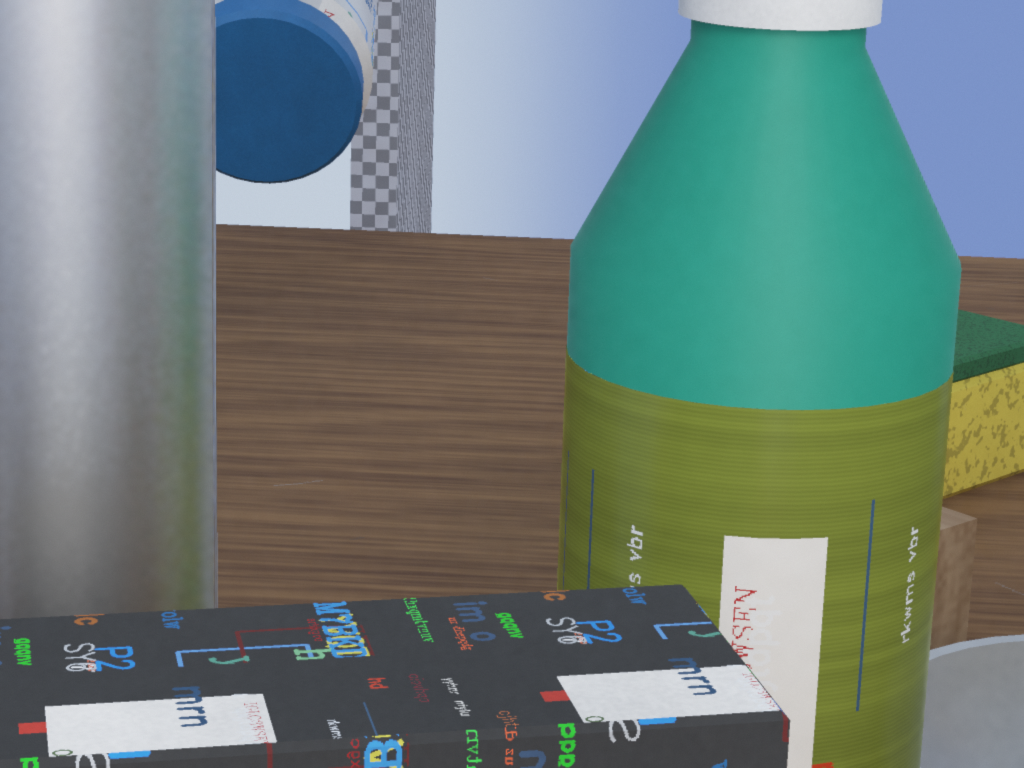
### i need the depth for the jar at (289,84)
76.9 cm

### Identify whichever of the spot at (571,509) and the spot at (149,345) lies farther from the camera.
the spot at (571,509)

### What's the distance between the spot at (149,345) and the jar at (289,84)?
46.4 cm

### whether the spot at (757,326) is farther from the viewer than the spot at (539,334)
no

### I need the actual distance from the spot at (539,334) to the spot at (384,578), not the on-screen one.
22.1 cm

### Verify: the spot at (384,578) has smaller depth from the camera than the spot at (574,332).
no

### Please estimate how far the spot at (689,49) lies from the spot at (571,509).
7.2 cm

